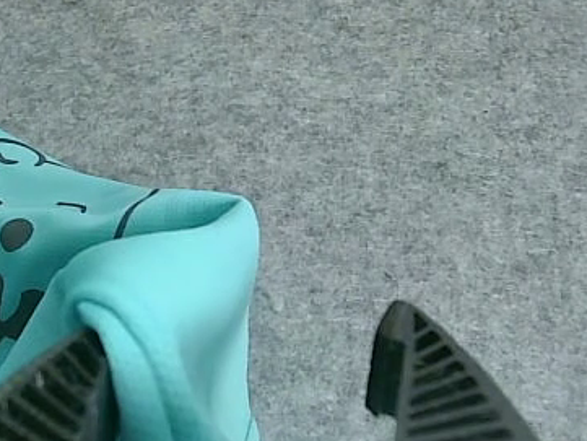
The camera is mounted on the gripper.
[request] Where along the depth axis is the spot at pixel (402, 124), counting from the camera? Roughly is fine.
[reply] Somewhere near 0.31 m.
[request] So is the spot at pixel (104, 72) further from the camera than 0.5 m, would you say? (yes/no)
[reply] no
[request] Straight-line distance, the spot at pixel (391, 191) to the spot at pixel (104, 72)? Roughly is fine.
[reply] It comes to 0.13 m.
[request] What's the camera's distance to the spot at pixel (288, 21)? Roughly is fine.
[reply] It's 0.33 m away.
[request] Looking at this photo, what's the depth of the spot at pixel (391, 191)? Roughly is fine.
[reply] I'd estimate 0.29 m.
